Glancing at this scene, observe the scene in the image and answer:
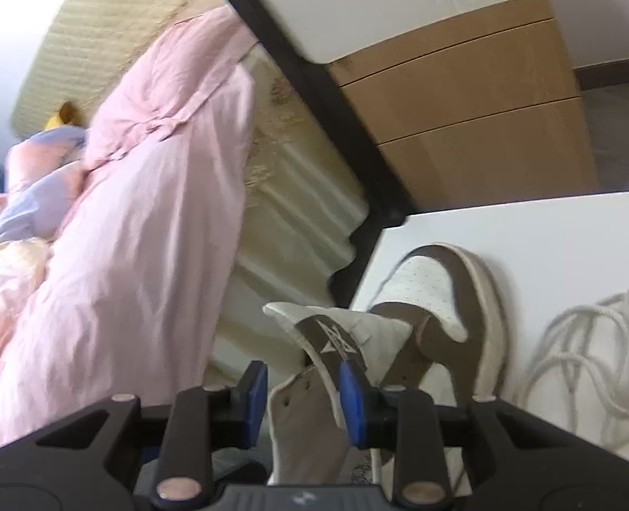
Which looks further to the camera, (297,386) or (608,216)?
(608,216)

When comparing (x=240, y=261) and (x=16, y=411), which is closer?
(x=16, y=411)

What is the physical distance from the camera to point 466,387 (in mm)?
241

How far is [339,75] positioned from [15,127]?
2.016 meters

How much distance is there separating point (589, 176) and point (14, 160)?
150.1 cm

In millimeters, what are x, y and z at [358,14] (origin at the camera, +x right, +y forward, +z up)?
(36, 281, 187)

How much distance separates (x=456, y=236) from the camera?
0.379 meters

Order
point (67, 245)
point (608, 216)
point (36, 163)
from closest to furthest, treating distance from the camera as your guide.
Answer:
point (608, 216) → point (67, 245) → point (36, 163)

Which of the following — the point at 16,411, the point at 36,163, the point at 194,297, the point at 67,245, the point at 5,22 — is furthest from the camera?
the point at 5,22

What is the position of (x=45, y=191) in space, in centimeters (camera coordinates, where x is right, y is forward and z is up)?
(-67.8, 88.4, 16.9)

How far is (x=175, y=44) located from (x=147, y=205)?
356 millimetres

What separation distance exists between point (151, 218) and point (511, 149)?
0.620m

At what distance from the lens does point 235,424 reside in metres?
0.087

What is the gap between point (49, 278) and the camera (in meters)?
0.593

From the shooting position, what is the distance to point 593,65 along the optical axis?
2.736 feet

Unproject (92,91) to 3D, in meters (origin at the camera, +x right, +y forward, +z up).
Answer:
(-0.820, 1.309, 0.623)

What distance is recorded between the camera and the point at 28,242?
79.6cm

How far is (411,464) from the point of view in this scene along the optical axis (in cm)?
6.3

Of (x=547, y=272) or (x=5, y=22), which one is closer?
(x=547, y=272)

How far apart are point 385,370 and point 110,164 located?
0.939 metres

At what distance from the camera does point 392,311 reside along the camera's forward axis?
0.278 m

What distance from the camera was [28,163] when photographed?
3.349ft

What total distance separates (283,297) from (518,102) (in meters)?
0.519
